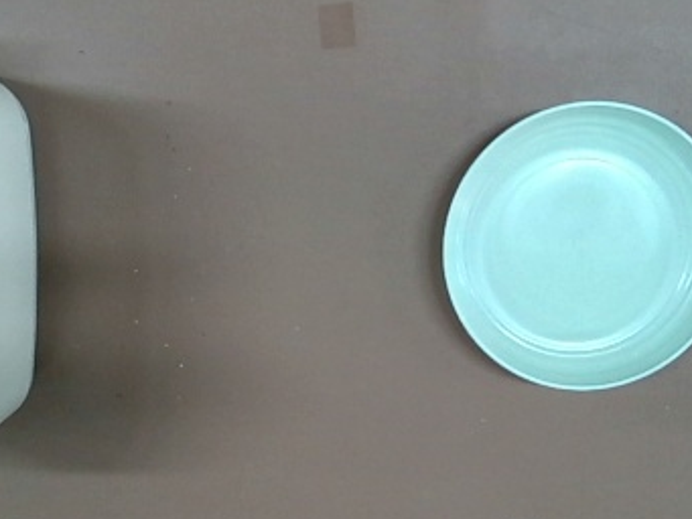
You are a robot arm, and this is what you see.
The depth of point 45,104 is 54.0 cm.
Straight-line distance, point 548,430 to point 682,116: 24.3 cm.
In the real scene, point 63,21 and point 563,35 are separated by 34.3 cm, point to point.
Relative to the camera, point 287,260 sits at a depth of 55.9 cm.
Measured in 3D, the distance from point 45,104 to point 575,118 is 36.4 cm.
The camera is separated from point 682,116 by 54.8 cm.
